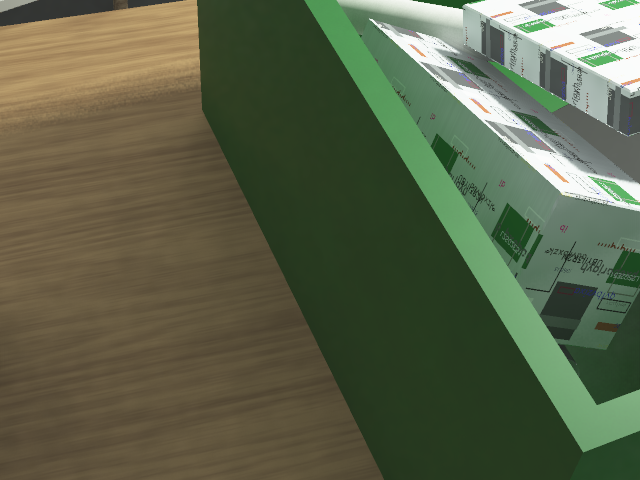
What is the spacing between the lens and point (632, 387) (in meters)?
0.64

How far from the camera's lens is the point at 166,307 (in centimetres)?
66.4

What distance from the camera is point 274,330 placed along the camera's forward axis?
0.66 metres

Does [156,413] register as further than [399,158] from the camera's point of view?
Yes

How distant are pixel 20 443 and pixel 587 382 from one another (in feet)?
1.03

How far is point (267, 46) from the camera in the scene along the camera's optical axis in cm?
57.9

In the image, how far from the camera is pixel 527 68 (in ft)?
1.81

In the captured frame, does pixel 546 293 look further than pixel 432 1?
No

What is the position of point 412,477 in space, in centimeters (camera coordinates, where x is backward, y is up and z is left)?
(-55.4, -11.6, -4.5)

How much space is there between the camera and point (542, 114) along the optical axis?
560 mm

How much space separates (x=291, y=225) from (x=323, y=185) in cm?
8.2

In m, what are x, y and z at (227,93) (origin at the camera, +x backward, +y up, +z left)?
(-0.686, 0.089, 0.056)

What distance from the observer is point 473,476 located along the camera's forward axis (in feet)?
1.55

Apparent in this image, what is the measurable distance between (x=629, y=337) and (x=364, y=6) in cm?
24.9

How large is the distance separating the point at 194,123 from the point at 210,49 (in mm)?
76

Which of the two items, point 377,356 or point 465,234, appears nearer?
point 465,234

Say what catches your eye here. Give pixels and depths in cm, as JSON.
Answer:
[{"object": "box", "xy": [524, 183], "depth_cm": 47.4}]

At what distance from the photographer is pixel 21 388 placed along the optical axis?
0.63 metres
